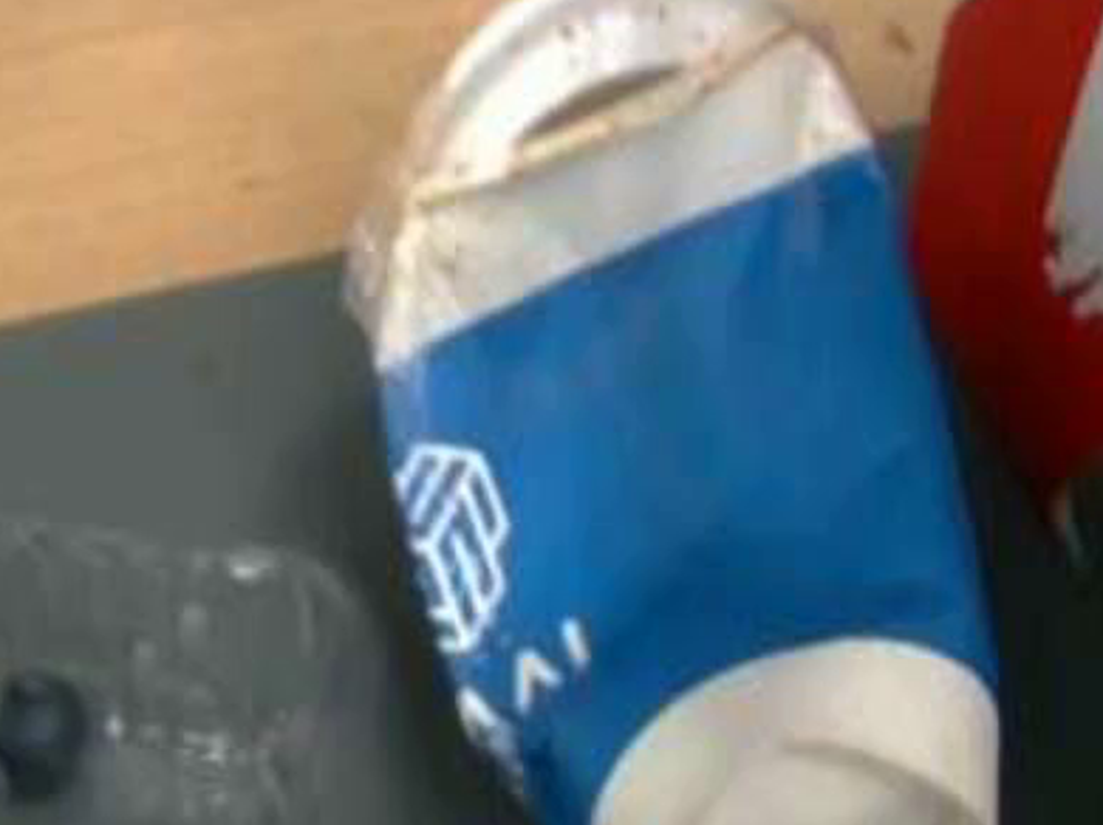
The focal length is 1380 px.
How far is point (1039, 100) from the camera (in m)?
0.240
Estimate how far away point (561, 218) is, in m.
0.233
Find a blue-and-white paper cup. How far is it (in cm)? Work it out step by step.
Pixel: (685, 524)
Edges: (413, 572), (952, 433)
Apparent size = sqrt((952 - 413)^2 + (572 - 433)^2) = 557 px
True size ≈ 8.6 cm
Depth = focal length * true size / apparent size = 1380 * 8.6 / 557 = 21.3 cm
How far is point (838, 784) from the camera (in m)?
0.187
